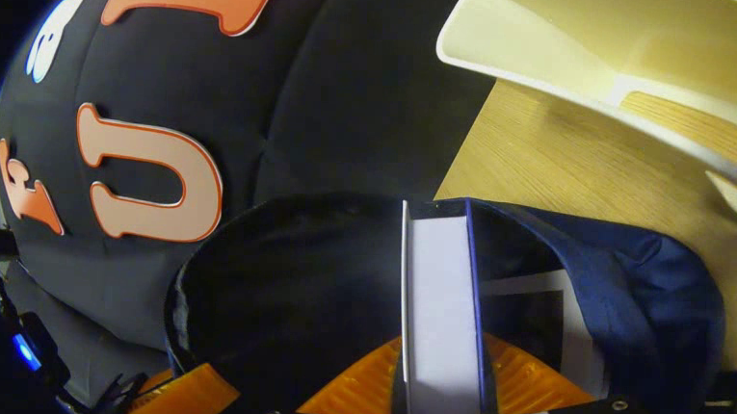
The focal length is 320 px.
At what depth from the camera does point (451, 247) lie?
13.1 centimetres

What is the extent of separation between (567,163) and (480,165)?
16.4 centimetres

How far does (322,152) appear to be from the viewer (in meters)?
0.445

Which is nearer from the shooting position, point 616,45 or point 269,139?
point 616,45

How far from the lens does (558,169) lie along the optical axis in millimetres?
290

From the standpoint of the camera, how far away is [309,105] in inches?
15.68

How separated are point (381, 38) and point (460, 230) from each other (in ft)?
1.145

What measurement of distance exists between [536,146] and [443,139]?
0.554ft

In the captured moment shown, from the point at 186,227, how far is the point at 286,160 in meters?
0.227

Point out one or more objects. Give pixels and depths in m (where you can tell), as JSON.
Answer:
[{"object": "book", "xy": [439, 307], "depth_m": 0.116}, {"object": "bookshelf", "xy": [660, 18]}]

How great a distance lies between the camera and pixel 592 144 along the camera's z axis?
0.245 meters

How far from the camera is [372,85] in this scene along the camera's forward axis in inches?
15.69

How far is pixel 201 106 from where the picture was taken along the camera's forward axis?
0.359 m

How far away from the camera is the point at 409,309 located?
119mm

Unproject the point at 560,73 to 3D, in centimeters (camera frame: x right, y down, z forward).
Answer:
(14.7, -12.4, 19.3)

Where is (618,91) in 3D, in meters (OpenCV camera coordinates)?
(0.218, -0.123, 0.196)

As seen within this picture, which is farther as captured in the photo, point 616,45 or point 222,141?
point 222,141

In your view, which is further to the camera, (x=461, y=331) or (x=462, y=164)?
(x=462, y=164)
